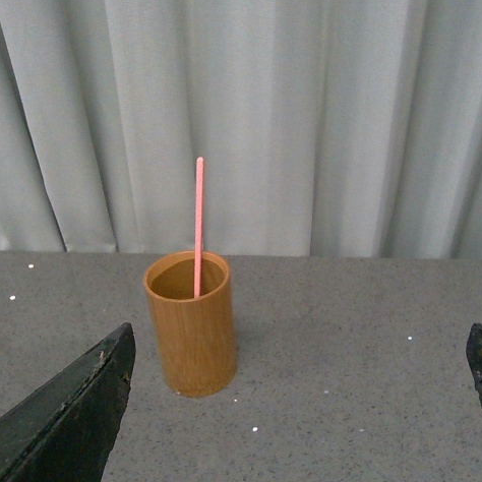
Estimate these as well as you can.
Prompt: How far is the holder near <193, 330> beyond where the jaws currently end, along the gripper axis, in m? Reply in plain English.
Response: The remaining forward travel before the fingers are even with the holder near <193, 330> is 0.203 meters.

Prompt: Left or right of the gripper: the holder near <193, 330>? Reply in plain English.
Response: For alignment with the holder near <193, 330>, the direction of travel is left.

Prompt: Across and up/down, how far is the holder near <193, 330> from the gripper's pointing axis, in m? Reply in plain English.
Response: The alignment correction needed for the holder near <193, 330> in the end effector's frame is 0.069 meters left and 0.184 meters down.

